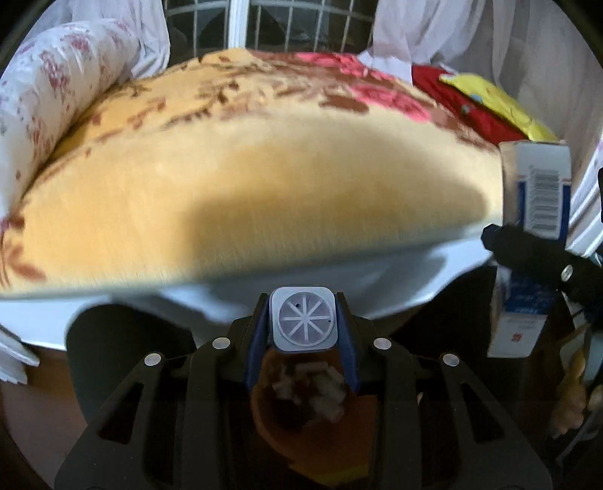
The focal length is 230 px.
1. Judge whether the spot at pixel [267, 344] lies more than 2 inches away from the camera. Write 1 for yes and 0 for no.
1
2. Which of these two is further from the camera: the spot at pixel [303, 359], the spot at pixel [170, 255]?
the spot at pixel [303, 359]
3. depth of the spot at pixel [398, 124]
roughly 13.3 inches
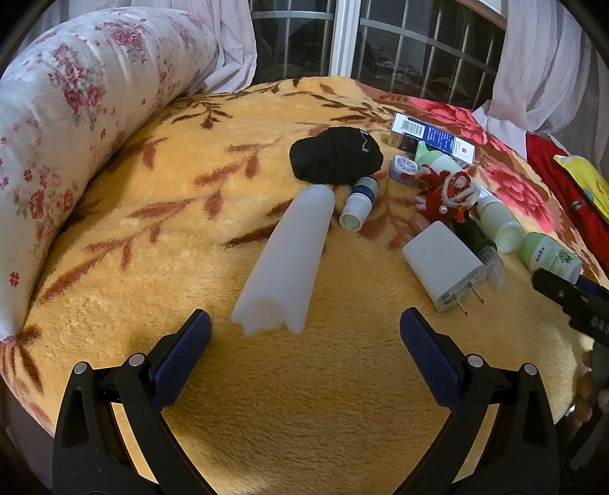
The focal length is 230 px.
4. Judge whether the spot at pixel [373, 423] lies more than 6 inches away from the camera. Write 1 for yes and 0 for no.
0
5. Which of these two is further from the camera: the spot at pixel [147, 388], the spot at pixel [423, 312]?
the spot at pixel [423, 312]
6. depth of the spot at pixel [322, 388]
roughly 3.6 inches
